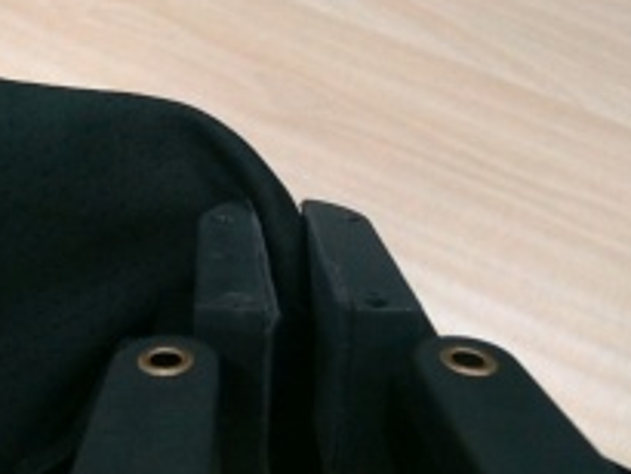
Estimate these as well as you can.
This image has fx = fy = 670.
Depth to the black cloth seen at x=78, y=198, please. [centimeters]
12.6
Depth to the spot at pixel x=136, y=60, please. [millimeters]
255
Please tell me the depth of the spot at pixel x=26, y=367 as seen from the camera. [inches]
4.6
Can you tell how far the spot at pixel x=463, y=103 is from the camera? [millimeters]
273
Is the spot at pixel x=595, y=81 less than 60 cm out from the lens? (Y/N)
Y
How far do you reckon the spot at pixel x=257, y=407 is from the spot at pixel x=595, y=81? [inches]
10.1
